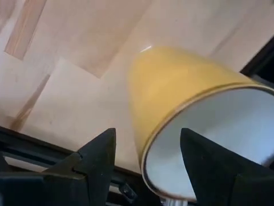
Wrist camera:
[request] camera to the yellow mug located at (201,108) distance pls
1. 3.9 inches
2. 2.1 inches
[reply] 1
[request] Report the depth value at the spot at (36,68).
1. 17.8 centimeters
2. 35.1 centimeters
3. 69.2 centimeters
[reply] 1
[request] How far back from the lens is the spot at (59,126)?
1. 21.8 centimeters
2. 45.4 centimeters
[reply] 1
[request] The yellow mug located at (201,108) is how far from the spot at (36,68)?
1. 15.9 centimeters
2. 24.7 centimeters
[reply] 1
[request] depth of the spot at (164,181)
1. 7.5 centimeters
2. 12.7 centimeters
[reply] 2
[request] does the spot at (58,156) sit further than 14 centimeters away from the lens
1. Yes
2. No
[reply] 1
